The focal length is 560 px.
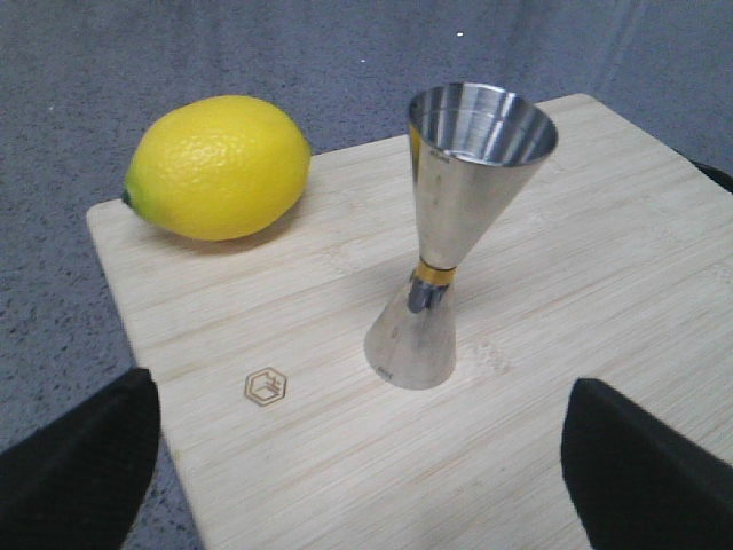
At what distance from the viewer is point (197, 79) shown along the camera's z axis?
434 mm

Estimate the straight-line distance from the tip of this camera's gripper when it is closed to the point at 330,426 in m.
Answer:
0.109

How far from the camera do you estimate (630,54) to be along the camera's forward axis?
578mm

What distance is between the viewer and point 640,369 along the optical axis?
0.258m

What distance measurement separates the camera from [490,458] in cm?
21.8

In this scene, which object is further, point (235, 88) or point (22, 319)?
point (235, 88)

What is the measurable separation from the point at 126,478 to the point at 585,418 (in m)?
0.085

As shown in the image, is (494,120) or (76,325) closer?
(494,120)

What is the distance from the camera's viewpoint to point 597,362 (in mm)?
258

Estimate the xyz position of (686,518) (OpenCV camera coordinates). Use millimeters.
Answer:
(44, 37, 79)

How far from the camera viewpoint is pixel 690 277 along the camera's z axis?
0.309 metres

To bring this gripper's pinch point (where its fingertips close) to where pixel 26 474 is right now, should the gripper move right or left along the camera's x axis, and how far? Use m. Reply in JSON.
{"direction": "left", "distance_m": 0.044}

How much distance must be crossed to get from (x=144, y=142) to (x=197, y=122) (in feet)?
0.080

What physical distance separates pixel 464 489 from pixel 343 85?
339 mm

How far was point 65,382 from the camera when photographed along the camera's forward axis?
0.239 m

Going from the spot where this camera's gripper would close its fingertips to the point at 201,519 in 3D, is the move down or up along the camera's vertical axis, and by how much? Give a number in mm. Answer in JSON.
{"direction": "down", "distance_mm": 56}

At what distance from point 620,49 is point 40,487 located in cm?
63.8

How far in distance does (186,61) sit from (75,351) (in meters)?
0.280

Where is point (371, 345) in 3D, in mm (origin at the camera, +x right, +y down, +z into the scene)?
(2, 40, 243)

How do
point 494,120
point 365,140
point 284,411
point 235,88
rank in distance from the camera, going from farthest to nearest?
1. point 235,88
2. point 365,140
3. point 284,411
4. point 494,120

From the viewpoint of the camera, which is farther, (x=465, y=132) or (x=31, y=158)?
(x=31, y=158)

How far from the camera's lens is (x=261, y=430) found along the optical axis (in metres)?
0.215

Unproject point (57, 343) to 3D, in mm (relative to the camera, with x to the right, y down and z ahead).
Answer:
(-137, 40, 252)

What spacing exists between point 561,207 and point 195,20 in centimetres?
36.5

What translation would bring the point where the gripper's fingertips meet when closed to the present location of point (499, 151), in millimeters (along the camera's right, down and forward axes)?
(44, -66, 68)

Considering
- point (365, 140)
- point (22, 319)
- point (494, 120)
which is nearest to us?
point (494, 120)

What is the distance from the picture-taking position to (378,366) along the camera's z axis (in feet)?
0.782
